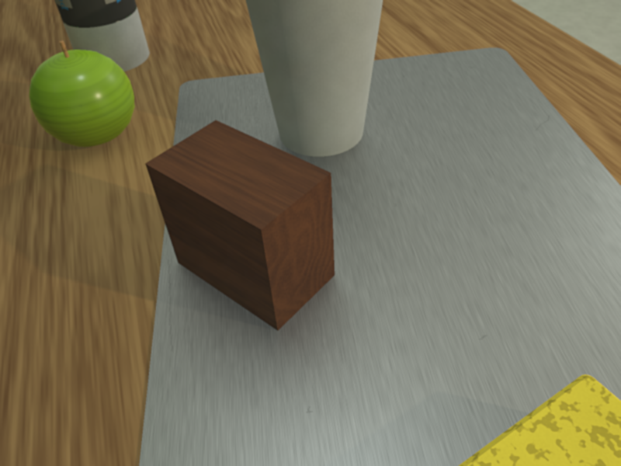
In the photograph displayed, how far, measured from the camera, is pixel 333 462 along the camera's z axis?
21.0cm

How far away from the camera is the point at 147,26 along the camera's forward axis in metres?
0.520

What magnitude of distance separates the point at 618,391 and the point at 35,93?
35.5cm

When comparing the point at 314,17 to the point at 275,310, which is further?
the point at 314,17

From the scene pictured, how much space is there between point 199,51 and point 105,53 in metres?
0.078

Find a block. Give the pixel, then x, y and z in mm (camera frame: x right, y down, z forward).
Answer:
[248,219], at (-25, -5, 215)

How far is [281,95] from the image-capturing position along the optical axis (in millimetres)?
326

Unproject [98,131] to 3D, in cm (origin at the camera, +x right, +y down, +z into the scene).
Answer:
(-13.7, -6.5, 35.1)

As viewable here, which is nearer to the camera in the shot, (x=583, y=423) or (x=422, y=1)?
(x=583, y=423)

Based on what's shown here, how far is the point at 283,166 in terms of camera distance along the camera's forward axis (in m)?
0.238

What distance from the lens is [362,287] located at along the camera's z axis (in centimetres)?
27.2

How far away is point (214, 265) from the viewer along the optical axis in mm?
260

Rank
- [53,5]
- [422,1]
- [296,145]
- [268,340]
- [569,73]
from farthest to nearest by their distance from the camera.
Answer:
[53,5] → [422,1] → [569,73] → [296,145] → [268,340]

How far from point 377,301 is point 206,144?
0.111 meters

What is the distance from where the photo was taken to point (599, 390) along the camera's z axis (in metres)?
0.187

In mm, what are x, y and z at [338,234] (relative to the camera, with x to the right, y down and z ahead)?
(15, 1, 300)

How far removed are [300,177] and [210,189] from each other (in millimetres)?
38

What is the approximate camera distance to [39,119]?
35.0cm
